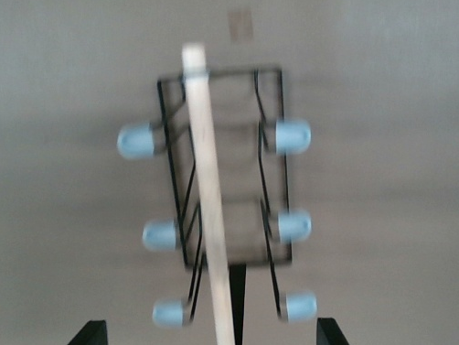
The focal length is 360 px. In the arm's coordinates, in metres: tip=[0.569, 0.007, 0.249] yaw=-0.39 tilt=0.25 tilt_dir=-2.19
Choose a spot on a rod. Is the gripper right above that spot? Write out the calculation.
Rod: pixel (212, 242)
Where the gripper would land: (227, 246)
Gap right in the picture ≈ -0.009 m
Gap up in the picture ≈ 0.004 m
Picture right, in the arm's axes = (cos(yaw), sin(yaw)) = (cos(-0.39), sin(-0.39)) = (0.925, -0.380)
Picture up, in the arm's axes = (-sin(yaw), cos(yaw)) = (0.380, 0.925)
Move = gap right * picture right + gap up * picture up = -0.009 * (0.925, -0.380) + 0.004 * (0.380, 0.925) = (-0.007, 0.007) m
New position = tip + move = (0.569, 0.007) + (-0.007, 0.007) = (0.562, 0.014) m
Length of the move = sqrt((-0.007)^2 + 0.007^2) = 0.010 m
Lined up (within 0.02 m)? 0.010 < 0.02, so yes
